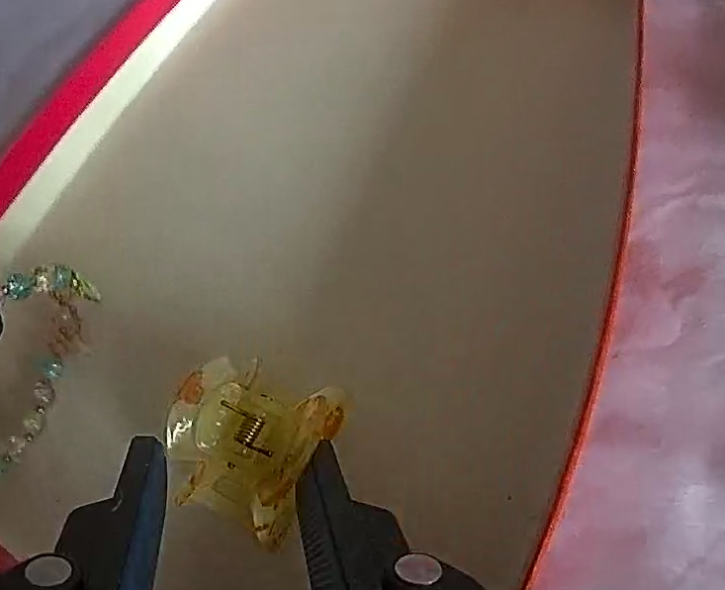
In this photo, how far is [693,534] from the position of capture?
0.379ft

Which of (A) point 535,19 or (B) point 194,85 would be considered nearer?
(A) point 535,19

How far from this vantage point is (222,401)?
12.6cm

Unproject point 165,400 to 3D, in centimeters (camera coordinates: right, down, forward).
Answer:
(-5.4, 3.0, 16.1)

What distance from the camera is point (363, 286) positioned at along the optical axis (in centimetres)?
16.6

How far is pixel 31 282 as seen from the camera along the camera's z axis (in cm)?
19.3

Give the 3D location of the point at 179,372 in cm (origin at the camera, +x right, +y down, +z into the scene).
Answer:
(-5.1, 2.2, 16.4)

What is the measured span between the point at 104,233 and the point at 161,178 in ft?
0.096

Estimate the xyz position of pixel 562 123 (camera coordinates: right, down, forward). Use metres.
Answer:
(0.065, -0.053, 0.181)

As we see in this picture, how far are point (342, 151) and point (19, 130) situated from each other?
6.13 inches

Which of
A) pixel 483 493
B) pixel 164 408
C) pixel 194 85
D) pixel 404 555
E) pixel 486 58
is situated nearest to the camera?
pixel 404 555

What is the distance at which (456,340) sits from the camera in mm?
151

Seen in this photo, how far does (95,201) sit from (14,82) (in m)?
0.114

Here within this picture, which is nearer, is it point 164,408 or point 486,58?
point 164,408

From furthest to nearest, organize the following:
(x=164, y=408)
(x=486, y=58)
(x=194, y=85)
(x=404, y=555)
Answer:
1. (x=194, y=85)
2. (x=486, y=58)
3. (x=164, y=408)
4. (x=404, y=555)

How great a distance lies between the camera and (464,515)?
12.7 centimetres

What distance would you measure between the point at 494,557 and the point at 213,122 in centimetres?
17.9

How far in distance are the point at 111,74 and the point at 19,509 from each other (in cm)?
18.3

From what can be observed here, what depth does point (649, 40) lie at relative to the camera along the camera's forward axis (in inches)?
7.68

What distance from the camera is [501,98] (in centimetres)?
19.3

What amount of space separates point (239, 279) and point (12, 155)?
0.368ft

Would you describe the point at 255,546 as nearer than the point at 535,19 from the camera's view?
Yes

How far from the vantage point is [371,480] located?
0.447 ft
